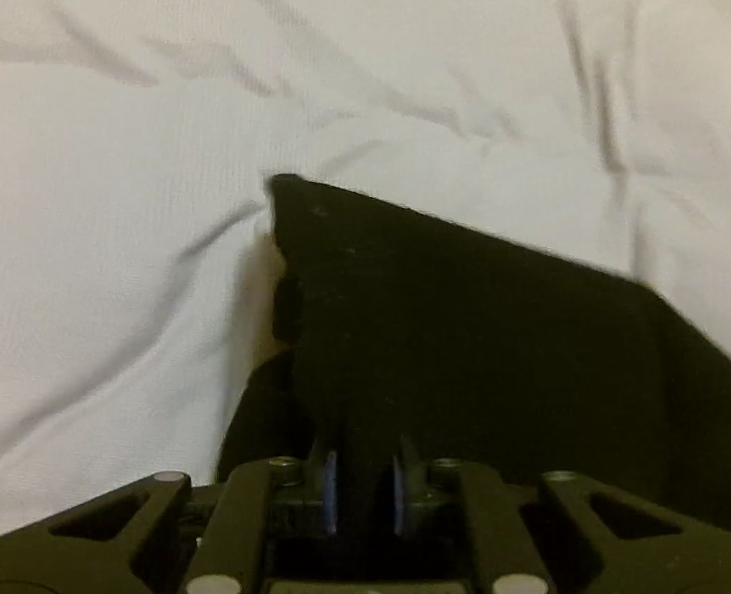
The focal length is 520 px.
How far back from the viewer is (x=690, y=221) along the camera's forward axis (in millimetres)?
453

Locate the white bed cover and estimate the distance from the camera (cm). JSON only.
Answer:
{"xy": [62, 216], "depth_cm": 24.8}

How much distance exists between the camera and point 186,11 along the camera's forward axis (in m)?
0.317

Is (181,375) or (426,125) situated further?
(426,125)

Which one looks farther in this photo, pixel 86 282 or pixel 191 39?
pixel 191 39

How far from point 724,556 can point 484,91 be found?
41.2 centimetres

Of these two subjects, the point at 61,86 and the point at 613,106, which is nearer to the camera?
the point at 61,86

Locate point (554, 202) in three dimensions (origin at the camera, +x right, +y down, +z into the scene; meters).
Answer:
(0.152, -0.078, 0.400)

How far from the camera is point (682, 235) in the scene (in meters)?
0.446

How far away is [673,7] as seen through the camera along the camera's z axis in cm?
59.1

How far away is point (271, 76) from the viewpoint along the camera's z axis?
13.13 inches

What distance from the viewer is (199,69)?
12.27 inches

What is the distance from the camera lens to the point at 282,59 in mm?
341

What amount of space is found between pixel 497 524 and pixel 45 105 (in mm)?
317

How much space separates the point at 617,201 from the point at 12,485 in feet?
1.604

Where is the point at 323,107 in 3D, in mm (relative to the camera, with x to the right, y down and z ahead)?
(-29, -130, 343)

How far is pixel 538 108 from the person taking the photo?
1.404 feet

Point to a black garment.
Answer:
[483, 343]

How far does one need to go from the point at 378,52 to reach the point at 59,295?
28.8 centimetres
